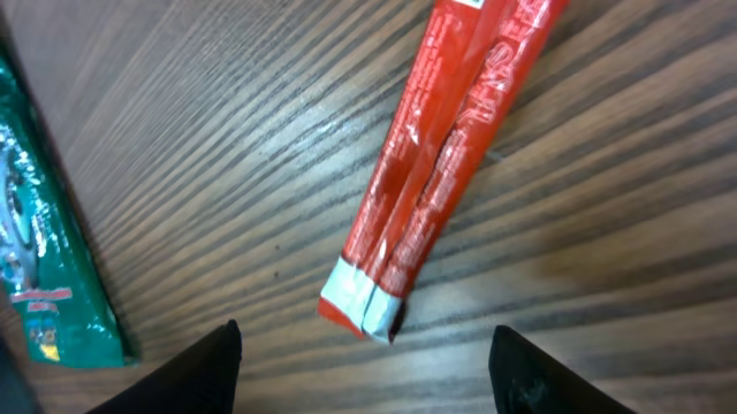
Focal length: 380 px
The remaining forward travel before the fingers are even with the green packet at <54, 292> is 13 cm.
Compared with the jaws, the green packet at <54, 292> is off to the left.
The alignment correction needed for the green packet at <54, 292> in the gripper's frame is 21 cm to the left and 9 cm down.
